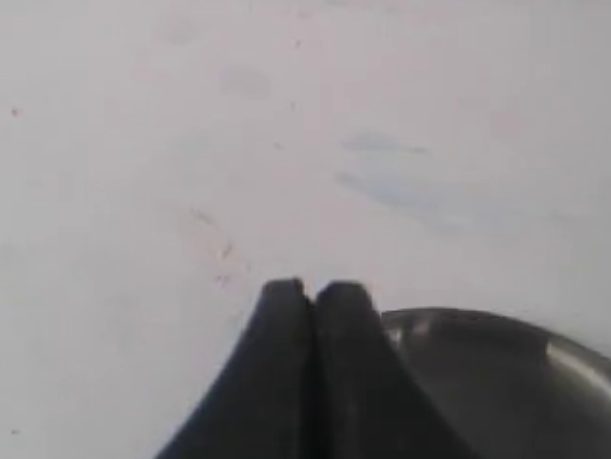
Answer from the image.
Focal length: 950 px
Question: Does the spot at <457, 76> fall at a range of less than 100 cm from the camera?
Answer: Yes.

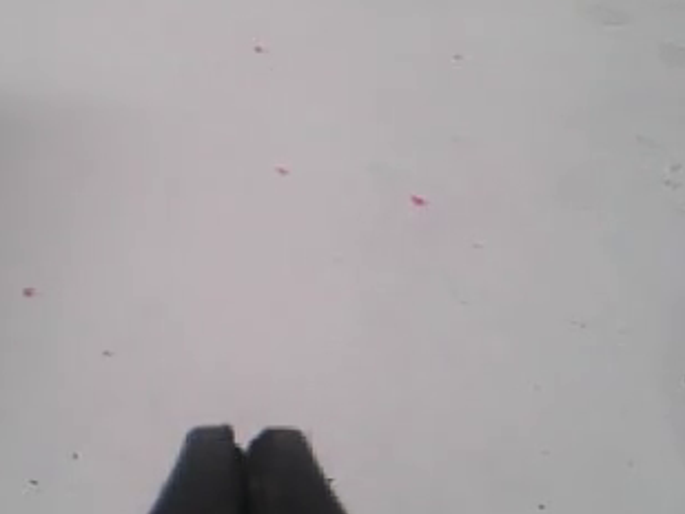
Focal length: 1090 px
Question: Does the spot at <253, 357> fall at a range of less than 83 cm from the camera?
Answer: Yes.

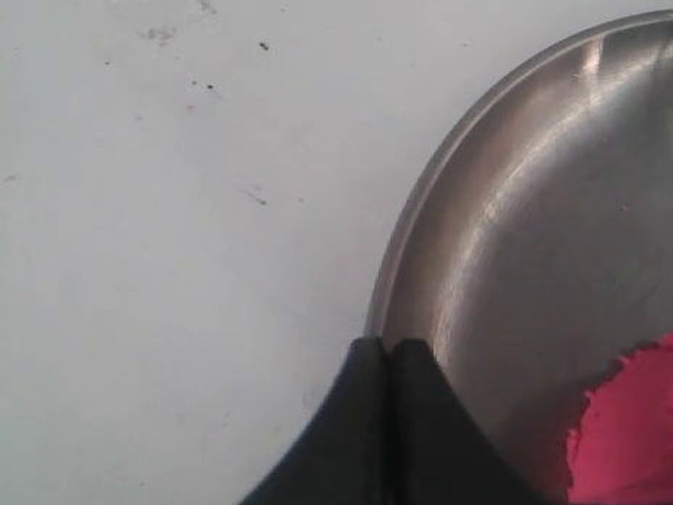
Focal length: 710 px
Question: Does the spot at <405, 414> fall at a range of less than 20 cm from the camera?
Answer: Yes.

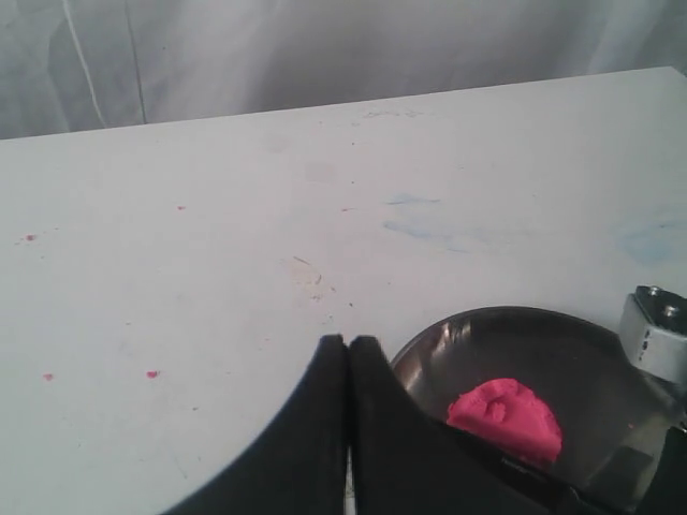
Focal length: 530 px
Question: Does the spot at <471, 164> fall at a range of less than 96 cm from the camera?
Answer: Yes.

